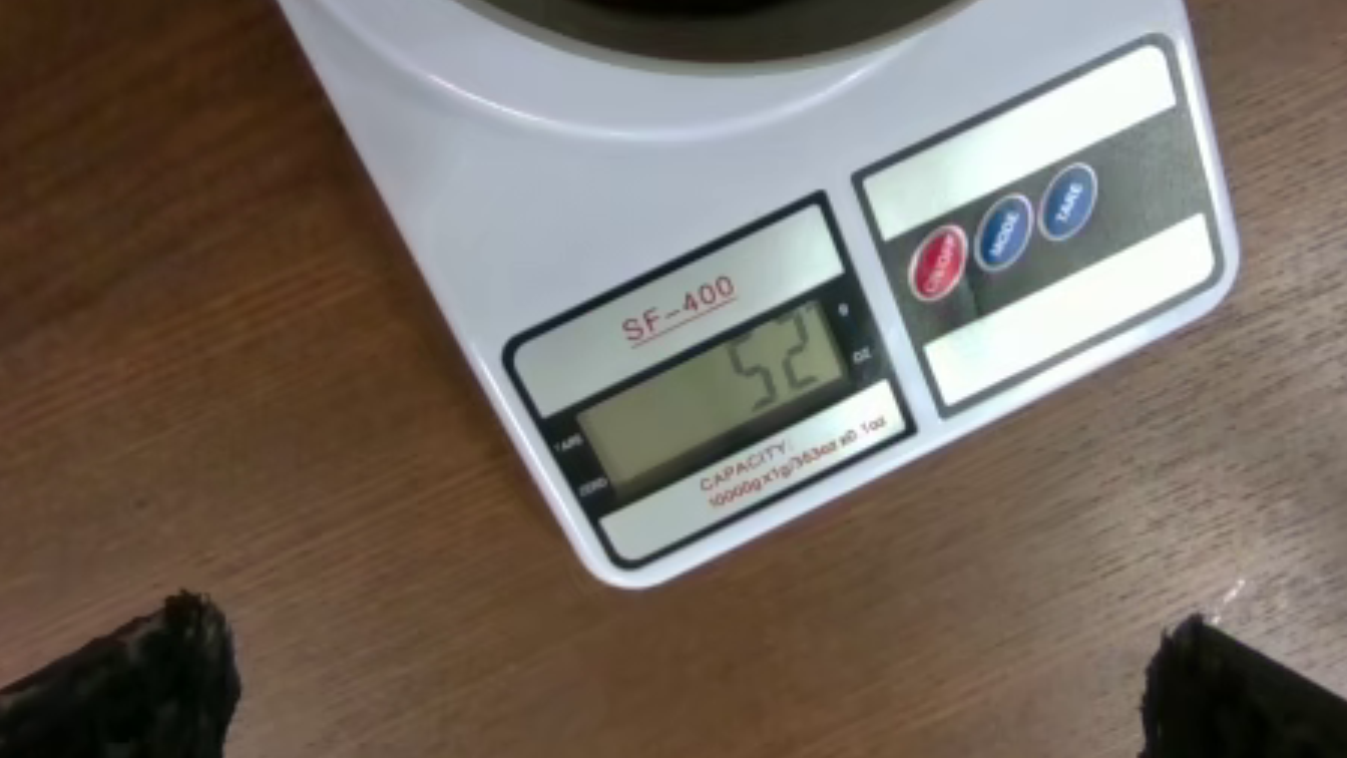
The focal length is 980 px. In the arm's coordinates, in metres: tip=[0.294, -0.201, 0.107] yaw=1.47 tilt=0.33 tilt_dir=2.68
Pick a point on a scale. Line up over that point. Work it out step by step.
Scale: at (777, 272)
Where the gripper would land: (644, 423)
Gap right in the picture ≈ 0.025 m
Gap up in the picture ≈ 0.030 m
Picture right, in the arm's axes = (cos(yaw), sin(yaw)) = (cos(1.47), sin(1.47)) = (0.101, 0.995)
Picture up, in the arm's axes = (-sin(yaw), cos(yaw)) = (-0.995, 0.101)
Move = gap right × picture right + gap up × picture up = 0.025 × (0.101, 0.995) + 0.030 × (-0.995, 0.101) = (-0.027, 0.028) m
Goal = tip + move = (0.294, -0.201) + (-0.027, 0.028) = (0.267, -0.173) m
Length of the move = √((-0.027)² + 0.028²) = 0.039 m
Lined up already (within 0.02 m)? 0.039 ≥ 0.02, so no
